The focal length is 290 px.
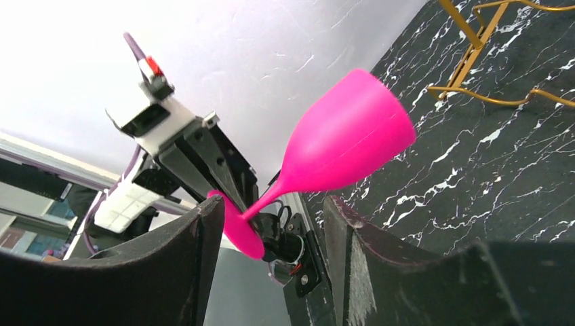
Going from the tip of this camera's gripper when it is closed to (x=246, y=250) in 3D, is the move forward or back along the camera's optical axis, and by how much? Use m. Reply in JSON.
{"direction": "forward", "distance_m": 0.092}

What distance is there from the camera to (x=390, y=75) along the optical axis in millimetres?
665

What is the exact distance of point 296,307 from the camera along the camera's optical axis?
0.600 m

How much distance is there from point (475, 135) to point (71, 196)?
3.428 ft

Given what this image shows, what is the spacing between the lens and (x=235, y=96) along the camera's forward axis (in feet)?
2.442

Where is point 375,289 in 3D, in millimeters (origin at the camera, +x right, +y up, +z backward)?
(20, -28, -66)

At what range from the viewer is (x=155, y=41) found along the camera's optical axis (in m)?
0.644

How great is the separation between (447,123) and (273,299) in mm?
515

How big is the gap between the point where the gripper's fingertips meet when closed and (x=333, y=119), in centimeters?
10.2

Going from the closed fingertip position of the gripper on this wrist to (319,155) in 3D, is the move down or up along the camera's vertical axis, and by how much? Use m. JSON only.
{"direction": "up", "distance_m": 0.026}

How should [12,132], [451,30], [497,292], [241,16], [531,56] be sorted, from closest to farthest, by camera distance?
[497,292]
[531,56]
[451,30]
[241,16]
[12,132]

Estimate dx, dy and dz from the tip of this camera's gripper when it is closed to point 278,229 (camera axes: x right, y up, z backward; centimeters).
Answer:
(-1.2, -11.3, -46.0)

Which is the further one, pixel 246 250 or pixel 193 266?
pixel 246 250

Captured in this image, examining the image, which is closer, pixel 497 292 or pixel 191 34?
pixel 497 292

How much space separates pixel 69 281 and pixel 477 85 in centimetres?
56.6

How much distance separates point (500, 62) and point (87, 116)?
0.859 m

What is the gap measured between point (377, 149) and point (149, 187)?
346mm

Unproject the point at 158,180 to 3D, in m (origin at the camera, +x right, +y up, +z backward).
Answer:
(-0.183, -0.020, -0.414)

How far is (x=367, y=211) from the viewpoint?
554 mm

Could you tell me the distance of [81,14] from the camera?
593 millimetres

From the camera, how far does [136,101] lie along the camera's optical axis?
25.7 centimetres

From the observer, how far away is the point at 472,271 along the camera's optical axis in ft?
0.124

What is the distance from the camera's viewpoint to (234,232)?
24.3 centimetres

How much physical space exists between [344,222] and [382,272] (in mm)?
40

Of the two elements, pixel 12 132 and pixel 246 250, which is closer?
pixel 246 250

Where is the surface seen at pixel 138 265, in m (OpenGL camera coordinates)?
(-0.033, -0.022, -0.064)

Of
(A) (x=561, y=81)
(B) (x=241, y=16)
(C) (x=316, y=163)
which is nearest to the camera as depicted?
(C) (x=316, y=163)
